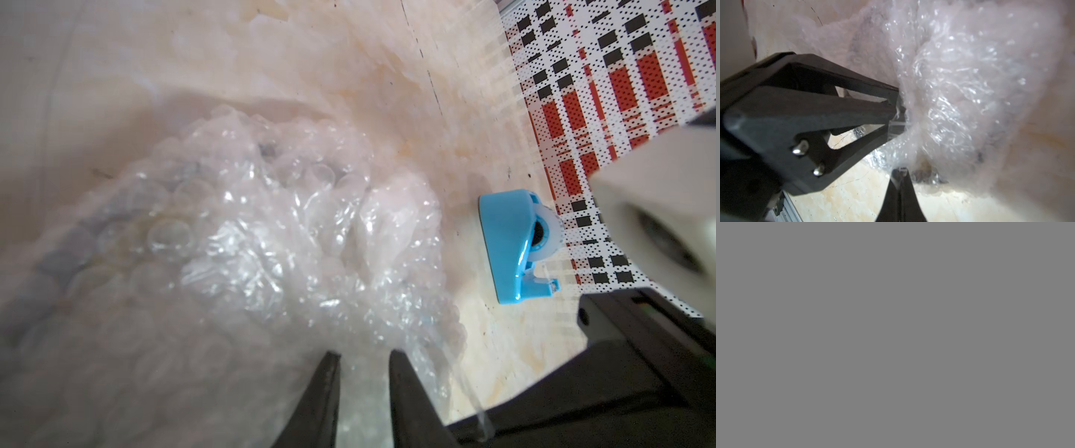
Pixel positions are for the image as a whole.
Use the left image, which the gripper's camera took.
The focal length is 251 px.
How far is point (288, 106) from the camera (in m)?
0.119
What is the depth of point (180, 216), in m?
0.073
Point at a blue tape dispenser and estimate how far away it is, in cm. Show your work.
Pixel: (503, 247)
Opposite edges: (486, 252), (563, 236)
Span in the image = √((563 − 486)² + (252 − 236)²) = 79 px
True span ≈ 7.9 cm
Depth = focal length × true span ÷ span in the image = 251 × 7.9 ÷ 79 = 25.1 cm
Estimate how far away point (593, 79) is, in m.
0.478
